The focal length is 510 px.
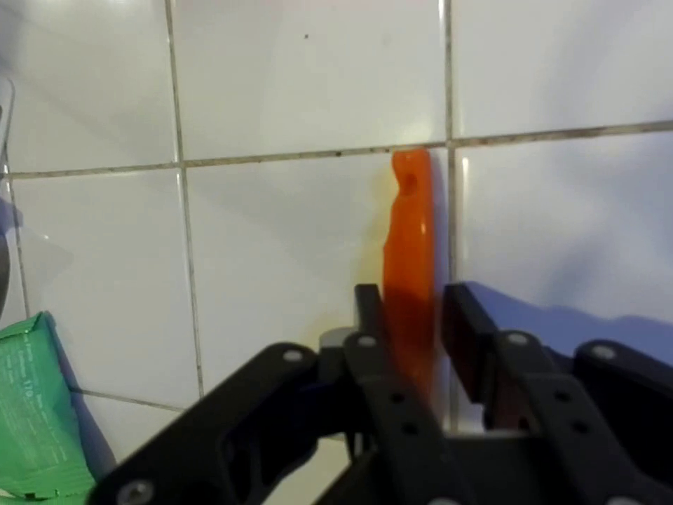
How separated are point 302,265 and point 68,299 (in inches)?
5.41

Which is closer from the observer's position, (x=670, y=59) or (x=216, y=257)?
(x=670, y=59)

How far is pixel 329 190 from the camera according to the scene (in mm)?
192

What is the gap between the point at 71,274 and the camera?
25.5cm

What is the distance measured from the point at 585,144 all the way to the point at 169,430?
5.47 inches

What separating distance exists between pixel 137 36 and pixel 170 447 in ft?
0.609

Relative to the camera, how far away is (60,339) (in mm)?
266

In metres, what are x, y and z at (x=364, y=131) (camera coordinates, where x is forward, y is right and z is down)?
(0.184, 0.010, -0.043)

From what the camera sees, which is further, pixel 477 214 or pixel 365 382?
pixel 477 214

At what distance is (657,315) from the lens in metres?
0.157

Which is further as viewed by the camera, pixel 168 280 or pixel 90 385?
pixel 90 385

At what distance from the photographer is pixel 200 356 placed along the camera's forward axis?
23.0 cm

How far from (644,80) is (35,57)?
0.251 m

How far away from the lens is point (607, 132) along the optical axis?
15.4cm

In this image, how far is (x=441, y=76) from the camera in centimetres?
17.0

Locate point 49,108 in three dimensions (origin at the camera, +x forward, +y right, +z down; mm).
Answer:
(242, -137, -69)

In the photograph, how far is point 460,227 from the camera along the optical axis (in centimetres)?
17.5

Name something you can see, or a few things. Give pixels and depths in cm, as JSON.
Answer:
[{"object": "spatula", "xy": [411, 241], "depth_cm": 16.6}]
